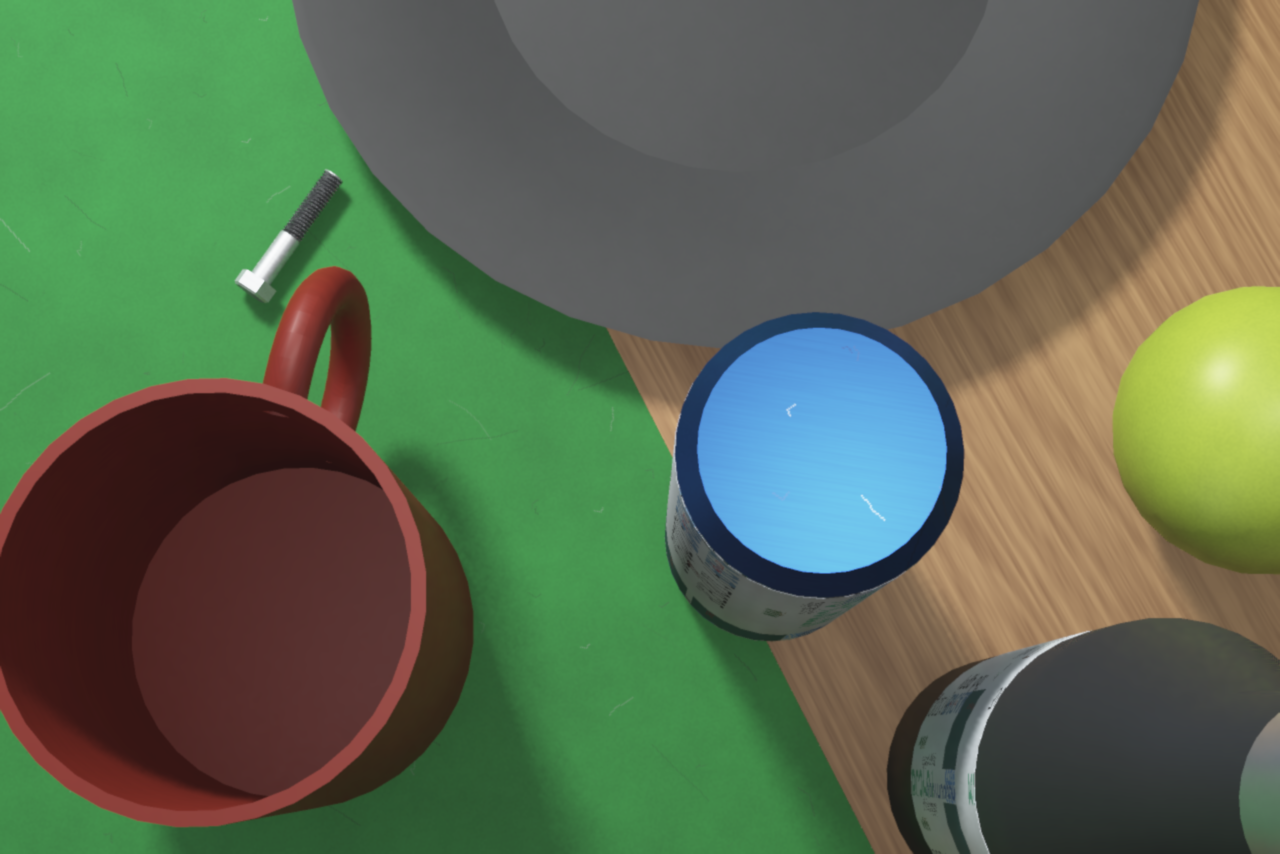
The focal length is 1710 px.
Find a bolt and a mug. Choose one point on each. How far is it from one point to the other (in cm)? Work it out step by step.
Bolt: at (288, 240), depth ≈ 44.9 cm
Mug: at (230, 592), depth ≈ 43.5 cm
Difference across the image ≈ 9.2 cm
Depth difference = 44.9 - 43.5 = 1.4 cm
Total distance = √(difference across the image² + depth difference²) = √(9.2² + 1.4²) = 9.3 cm
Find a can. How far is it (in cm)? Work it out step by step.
Pixel: (808, 473)
Edge pixels: (719, 350), (880, 588)
Span in the image = √((880 - 719)² + (588 - 350)²) = 287 px
Physical span ≈ 5.2 cm
Depth = focal length × physical span / span in the image = 1710 × 5.2 / 287 = 31.0 cm
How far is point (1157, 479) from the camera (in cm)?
39.9
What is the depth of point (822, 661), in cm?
43.5
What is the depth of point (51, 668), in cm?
36.8
